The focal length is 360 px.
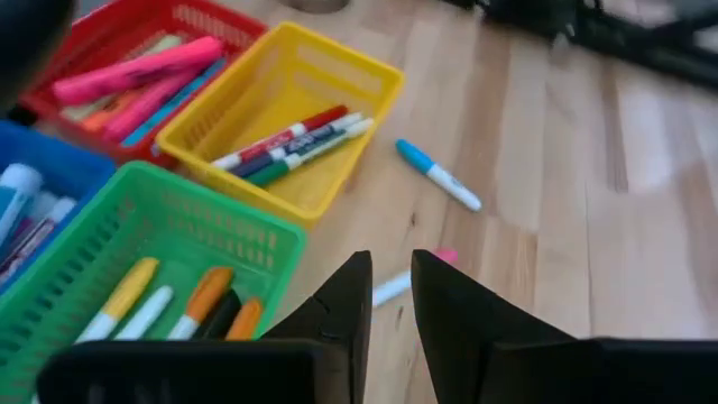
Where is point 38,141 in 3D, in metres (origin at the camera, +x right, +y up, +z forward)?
(-0.185, 0.036, 0.206)

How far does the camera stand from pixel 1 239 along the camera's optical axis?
19.9cm

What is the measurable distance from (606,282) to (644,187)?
0.12 meters

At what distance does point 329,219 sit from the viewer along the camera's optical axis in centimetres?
27.6

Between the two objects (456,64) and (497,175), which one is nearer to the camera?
(497,175)

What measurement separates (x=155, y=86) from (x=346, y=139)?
15.4cm

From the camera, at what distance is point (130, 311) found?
8.65 inches

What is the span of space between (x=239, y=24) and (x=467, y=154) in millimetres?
225

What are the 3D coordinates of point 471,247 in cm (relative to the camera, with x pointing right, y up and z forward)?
(8.6, -3.3, 28.2)

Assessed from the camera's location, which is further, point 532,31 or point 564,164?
point 532,31

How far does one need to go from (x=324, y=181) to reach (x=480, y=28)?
304mm

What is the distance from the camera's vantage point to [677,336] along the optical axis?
271mm

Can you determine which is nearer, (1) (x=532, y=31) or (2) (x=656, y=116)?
(2) (x=656, y=116)

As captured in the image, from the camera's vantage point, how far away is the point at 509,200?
31.2 centimetres

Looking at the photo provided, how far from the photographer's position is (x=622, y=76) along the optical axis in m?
0.43

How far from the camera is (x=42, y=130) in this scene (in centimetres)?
25.3

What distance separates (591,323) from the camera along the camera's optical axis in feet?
0.87
